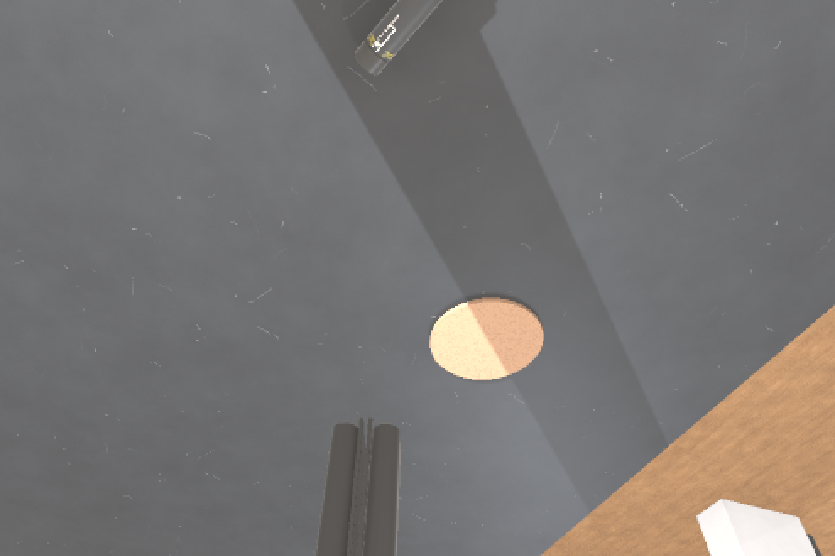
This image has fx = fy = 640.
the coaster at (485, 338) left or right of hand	Right.
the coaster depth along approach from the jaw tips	11.7 inches.
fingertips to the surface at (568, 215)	14.0 inches.
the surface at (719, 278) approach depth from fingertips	12.1 inches.
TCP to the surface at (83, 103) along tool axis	11.5 inches.
